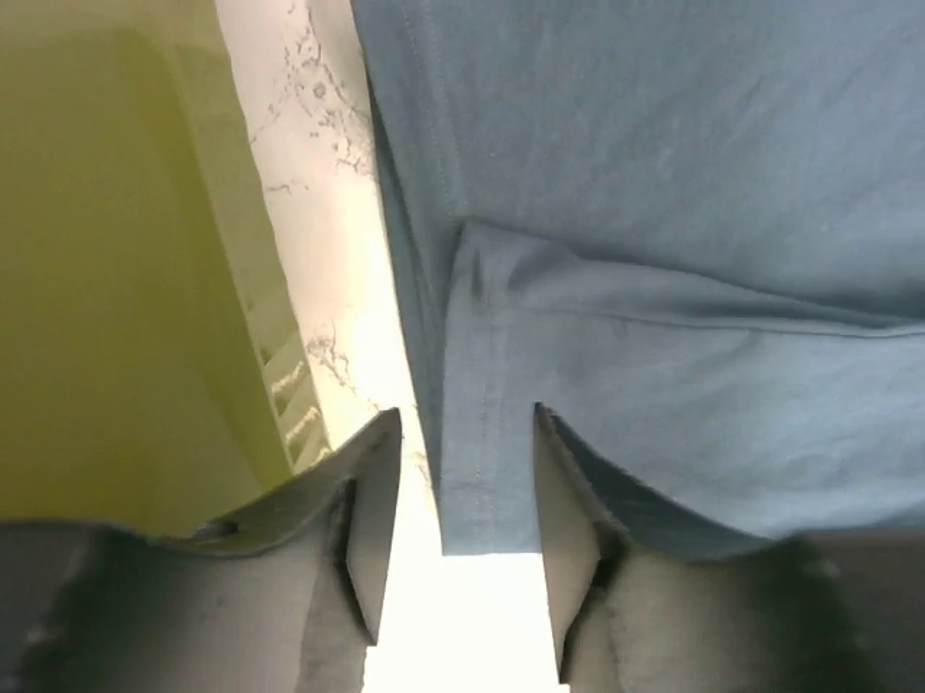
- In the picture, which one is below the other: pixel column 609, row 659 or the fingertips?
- Pixel column 609, row 659.
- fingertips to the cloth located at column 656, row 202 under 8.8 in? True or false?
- True.
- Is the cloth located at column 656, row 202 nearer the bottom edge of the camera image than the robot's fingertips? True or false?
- False.
